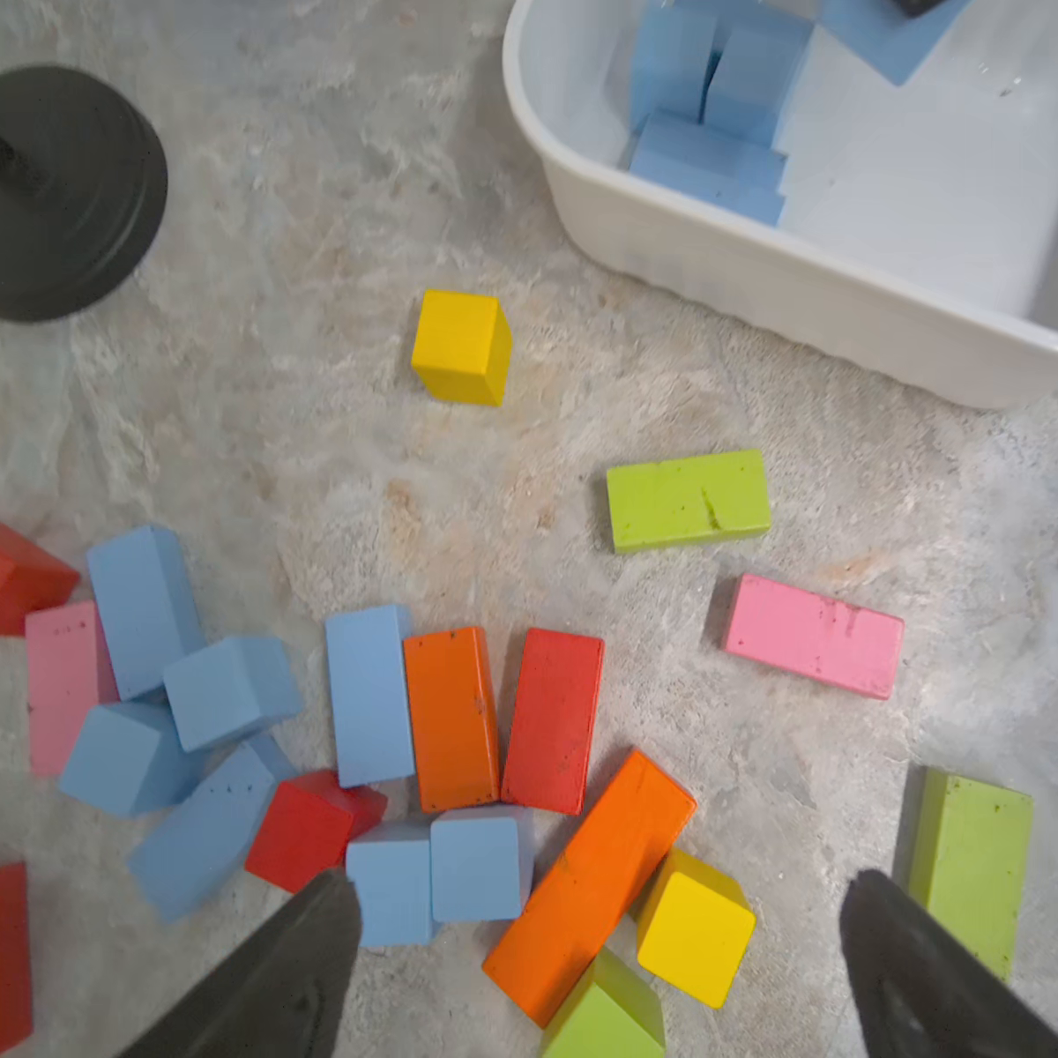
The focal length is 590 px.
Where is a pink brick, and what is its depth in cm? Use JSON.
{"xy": [813, 636], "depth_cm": 21.0}
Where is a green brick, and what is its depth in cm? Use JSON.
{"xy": [685, 499], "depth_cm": 22.0}
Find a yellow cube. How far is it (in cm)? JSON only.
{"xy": [461, 348], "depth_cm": 21.8}
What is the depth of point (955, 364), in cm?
20.2
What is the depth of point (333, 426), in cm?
24.7
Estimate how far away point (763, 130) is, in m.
0.233
